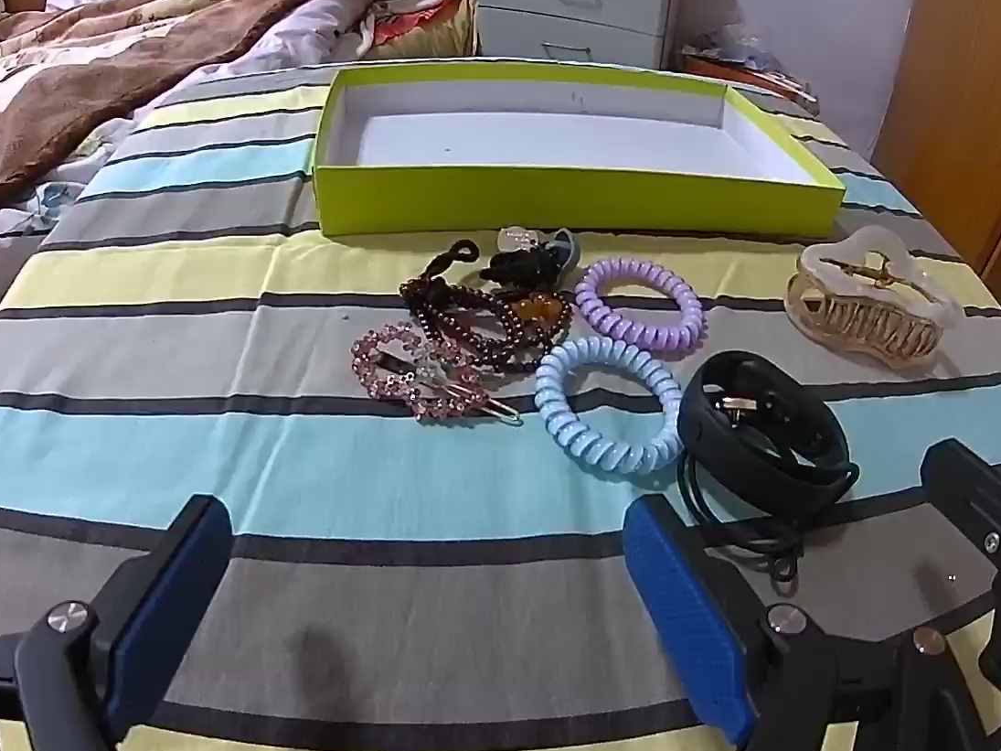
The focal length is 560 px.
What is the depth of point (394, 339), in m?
0.203
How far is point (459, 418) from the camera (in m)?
0.179
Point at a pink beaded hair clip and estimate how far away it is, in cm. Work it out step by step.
Pixel: (434, 380)
Edge pixels: (355, 342), (517, 423)
Apparent size = sqrt((517 - 355)^2 + (423 - 342)^2) = 181 px
Actual size ≈ 6.4 cm
Distance = focal length * actual size / apparent size = 560 * 6.4 / 181 = 19.8 cm
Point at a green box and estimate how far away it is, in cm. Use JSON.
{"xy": [420, 145], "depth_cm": 30.8}
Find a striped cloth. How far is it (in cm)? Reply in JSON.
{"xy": [424, 699], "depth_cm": 11.6}
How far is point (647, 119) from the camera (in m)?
0.350
